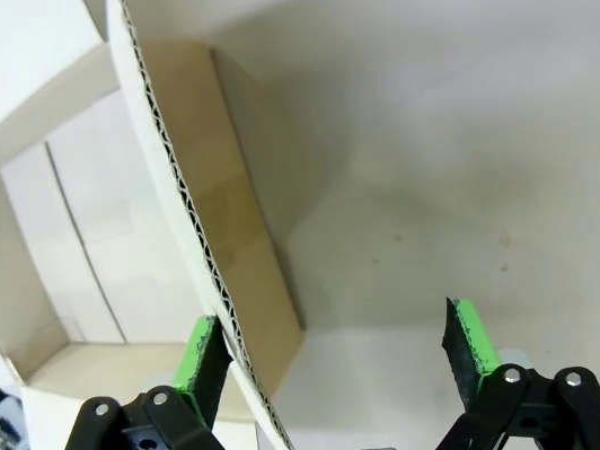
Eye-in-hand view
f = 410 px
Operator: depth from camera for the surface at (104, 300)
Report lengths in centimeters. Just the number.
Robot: 42.0
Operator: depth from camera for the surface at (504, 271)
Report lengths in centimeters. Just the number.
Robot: 27.4
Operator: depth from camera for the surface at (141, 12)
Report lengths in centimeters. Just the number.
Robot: 29.5
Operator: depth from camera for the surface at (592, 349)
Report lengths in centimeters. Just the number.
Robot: 26.8
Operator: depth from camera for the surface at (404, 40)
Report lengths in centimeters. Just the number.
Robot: 24.3
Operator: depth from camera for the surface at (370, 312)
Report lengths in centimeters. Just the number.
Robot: 32.2
